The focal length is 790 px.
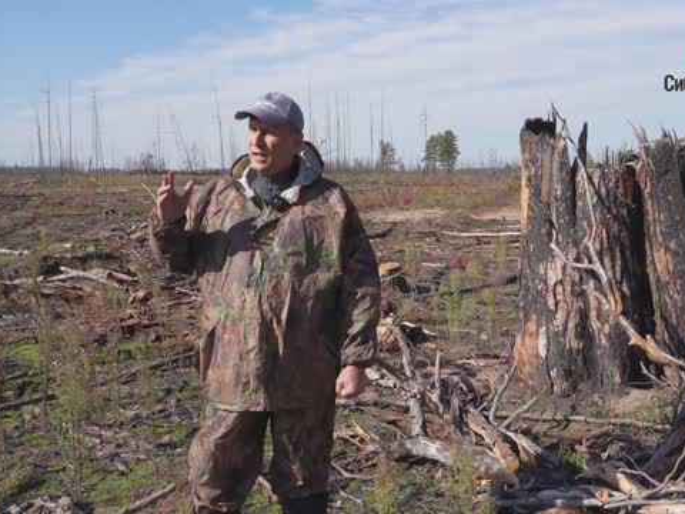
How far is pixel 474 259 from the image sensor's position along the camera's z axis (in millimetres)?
10023

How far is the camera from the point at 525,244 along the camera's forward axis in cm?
505

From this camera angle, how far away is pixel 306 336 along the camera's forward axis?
271cm

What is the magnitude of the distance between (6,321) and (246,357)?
5.22 metres

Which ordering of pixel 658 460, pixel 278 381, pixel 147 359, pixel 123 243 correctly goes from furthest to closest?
pixel 123 243
pixel 147 359
pixel 658 460
pixel 278 381

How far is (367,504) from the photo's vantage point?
362 cm

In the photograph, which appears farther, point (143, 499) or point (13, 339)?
point (13, 339)

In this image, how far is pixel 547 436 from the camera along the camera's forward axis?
4.27 metres

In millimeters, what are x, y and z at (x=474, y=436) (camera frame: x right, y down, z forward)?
(669, 907, 3964)

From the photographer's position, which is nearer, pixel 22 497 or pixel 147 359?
pixel 22 497

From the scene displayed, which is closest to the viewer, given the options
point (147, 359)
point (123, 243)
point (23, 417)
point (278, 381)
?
point (278, 381)

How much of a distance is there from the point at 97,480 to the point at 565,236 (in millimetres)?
3033

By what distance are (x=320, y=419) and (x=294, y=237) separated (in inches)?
25.7

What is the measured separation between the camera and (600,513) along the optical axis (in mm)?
3295

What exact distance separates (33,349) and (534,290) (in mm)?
3939

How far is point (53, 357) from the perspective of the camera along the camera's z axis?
19.0ft

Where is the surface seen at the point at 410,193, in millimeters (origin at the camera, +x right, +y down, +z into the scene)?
(2076, -1944, 23994)

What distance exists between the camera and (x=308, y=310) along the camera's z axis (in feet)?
8.89

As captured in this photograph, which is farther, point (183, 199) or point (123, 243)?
point (123, 243)

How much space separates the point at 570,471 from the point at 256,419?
1.79 m

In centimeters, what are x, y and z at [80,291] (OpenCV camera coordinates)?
(-250, 33, 756)

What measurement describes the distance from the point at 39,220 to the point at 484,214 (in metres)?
9.50

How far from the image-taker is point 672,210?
15.7 ft
